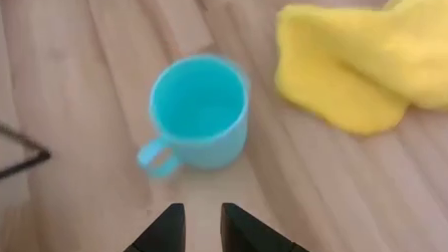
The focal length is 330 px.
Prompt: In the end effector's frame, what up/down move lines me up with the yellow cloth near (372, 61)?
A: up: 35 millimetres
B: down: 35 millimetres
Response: A

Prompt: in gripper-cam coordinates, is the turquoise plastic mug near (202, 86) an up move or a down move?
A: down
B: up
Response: B

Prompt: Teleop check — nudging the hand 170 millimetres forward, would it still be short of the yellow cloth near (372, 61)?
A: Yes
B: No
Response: A

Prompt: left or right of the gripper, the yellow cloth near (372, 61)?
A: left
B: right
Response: B

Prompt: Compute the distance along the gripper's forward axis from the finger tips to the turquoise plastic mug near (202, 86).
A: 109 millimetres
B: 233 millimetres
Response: B

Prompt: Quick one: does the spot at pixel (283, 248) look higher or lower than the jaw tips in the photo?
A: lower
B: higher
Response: A

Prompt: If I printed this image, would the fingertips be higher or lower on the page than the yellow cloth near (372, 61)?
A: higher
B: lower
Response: B

